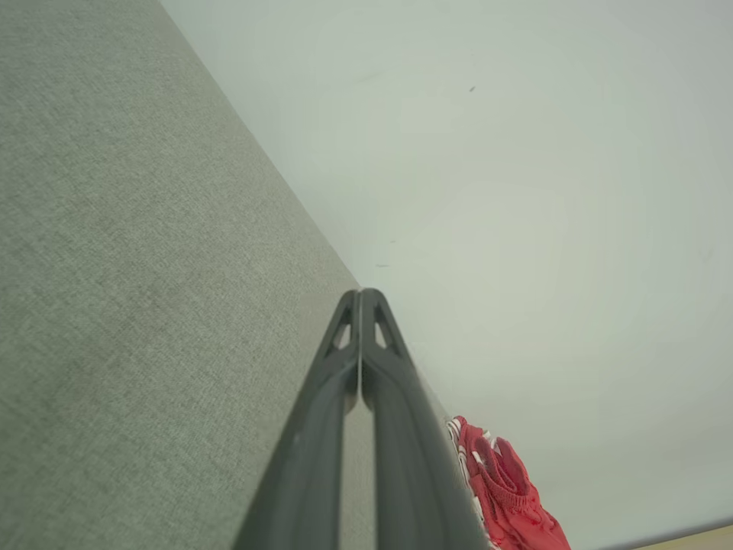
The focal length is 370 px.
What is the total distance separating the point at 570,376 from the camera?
2.565 feet

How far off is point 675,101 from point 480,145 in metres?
0.28

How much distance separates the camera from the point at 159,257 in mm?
206

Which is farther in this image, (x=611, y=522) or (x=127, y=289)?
(x=611, y=522)

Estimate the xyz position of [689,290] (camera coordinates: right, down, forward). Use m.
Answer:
(0.603, 0.029, 0.683)

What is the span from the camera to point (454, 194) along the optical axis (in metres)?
0.60

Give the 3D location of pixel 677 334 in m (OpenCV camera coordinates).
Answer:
(0.625, 0.120, 0.730)

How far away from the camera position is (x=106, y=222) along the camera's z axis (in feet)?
0.60

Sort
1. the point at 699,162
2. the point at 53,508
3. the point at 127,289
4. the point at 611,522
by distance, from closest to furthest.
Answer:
the point at 53,508
the point at 127,289
the point at 699,162
the point at 611,522

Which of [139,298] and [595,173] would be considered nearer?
[139,298]

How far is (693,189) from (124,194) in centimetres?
77.7

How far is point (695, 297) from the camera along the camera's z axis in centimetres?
68.9

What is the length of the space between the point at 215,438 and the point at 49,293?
0.10 meters

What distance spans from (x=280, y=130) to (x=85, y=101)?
0.36 metres

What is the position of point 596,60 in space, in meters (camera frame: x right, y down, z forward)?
(0.318, -0.297, 0.515)

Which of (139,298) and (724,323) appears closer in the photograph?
(139,298)

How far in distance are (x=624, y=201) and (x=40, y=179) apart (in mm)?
728

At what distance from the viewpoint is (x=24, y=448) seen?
0.12 m

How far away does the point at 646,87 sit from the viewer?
529 millimetres

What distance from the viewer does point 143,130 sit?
9.71 inches

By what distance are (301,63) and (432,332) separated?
51.0cm

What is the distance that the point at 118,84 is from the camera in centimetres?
24.5

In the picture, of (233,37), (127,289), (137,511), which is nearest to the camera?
(137,511)
